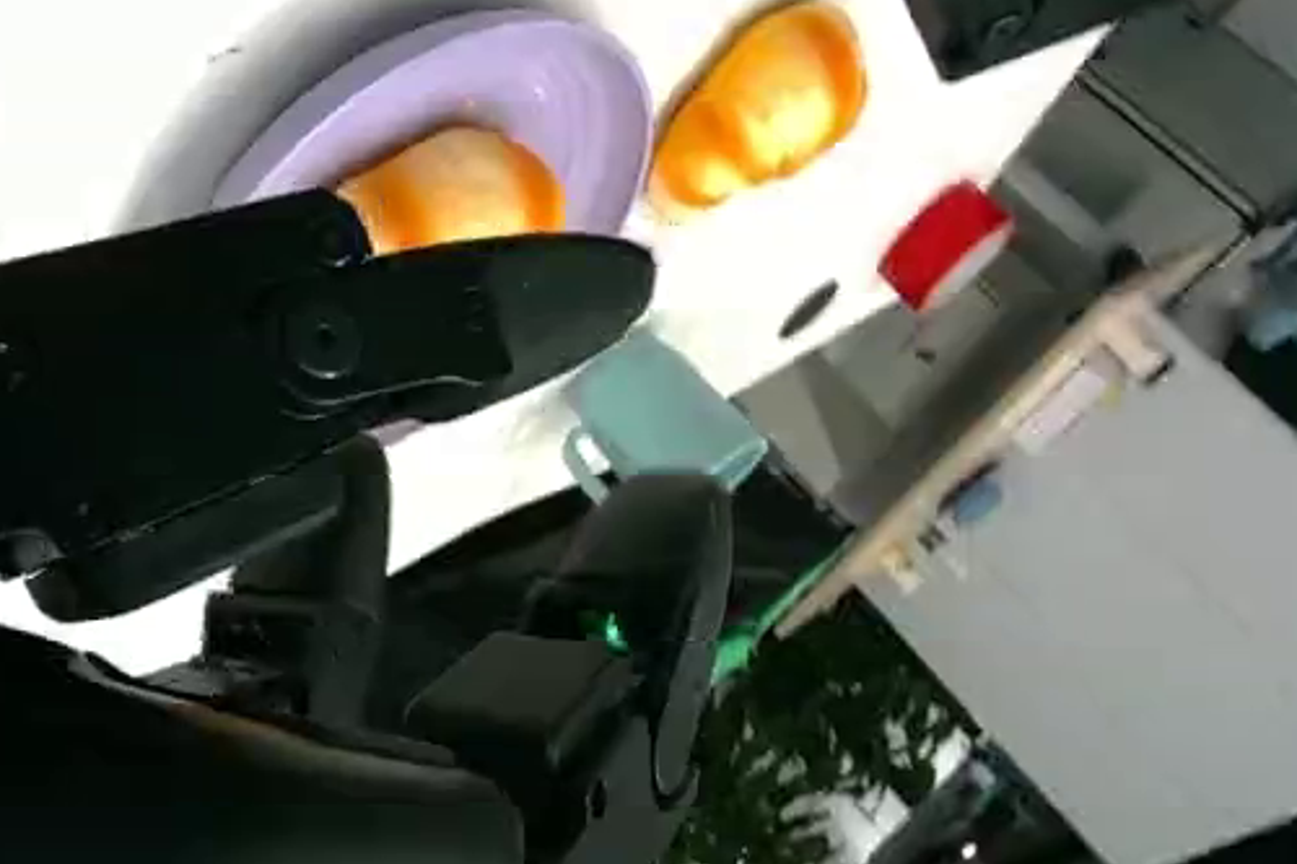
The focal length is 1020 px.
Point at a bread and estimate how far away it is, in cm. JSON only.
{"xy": [784, 92], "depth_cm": 39.4}
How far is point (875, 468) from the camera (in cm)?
229.1
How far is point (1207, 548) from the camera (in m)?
2.200
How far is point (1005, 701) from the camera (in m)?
2.882
